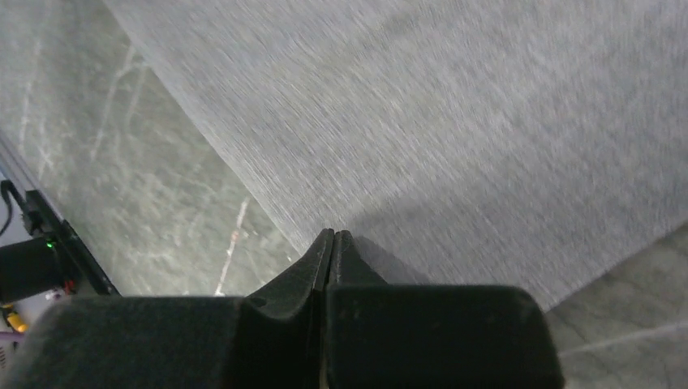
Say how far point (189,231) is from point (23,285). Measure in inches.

Around 10 in, point to point.

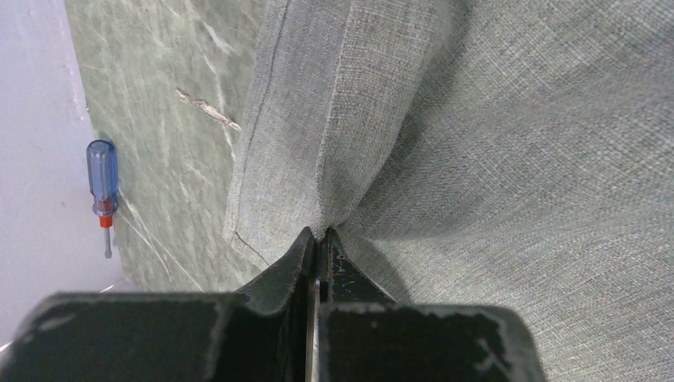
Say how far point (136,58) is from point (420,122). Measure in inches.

Around 8 in, point to point.

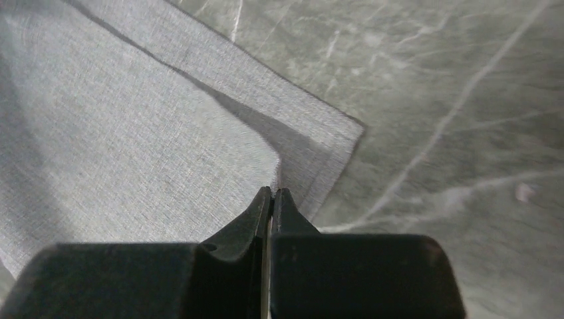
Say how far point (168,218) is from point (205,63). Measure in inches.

Around 4 in, point to point.

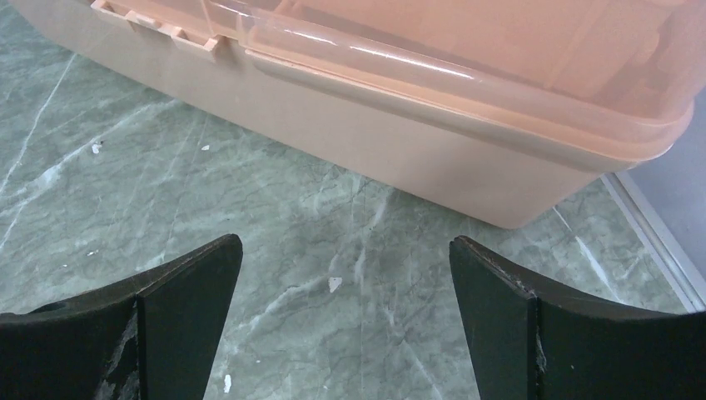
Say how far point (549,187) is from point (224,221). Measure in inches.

Around 7 in, point to point.

